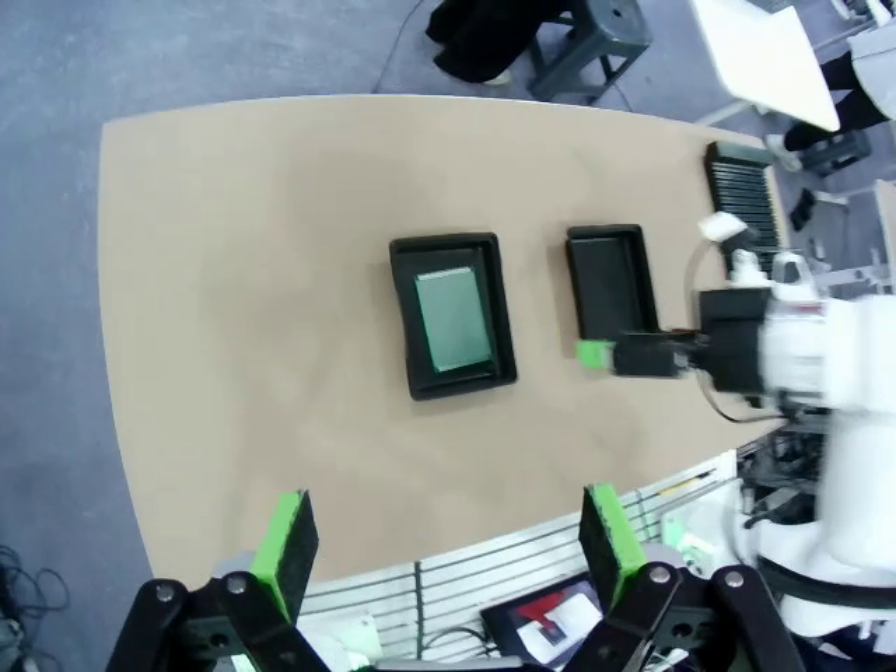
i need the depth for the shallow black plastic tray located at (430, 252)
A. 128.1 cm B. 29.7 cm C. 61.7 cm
C
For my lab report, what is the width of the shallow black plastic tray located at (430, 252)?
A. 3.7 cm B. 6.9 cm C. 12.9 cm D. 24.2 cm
C
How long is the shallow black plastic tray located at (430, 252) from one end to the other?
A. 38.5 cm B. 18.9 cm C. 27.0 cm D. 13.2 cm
B
